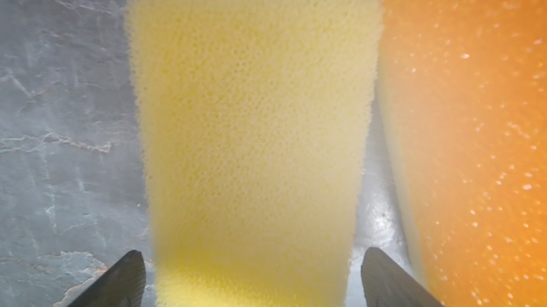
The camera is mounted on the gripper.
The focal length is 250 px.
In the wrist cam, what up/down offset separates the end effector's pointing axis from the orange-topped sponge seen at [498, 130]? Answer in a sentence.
Seen from the wrist camera, the orange-topped sponge seen at [498, 130] sits off the gripper axis vertically, at 5.6 cm up.
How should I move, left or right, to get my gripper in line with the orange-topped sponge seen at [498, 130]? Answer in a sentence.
To center on the orange-topped sponge seen at [498, 130], the arm must translate right.
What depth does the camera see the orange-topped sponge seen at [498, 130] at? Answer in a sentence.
The orange-topped sponge seen at [498, 130] sits 6.9 cm from the camera.
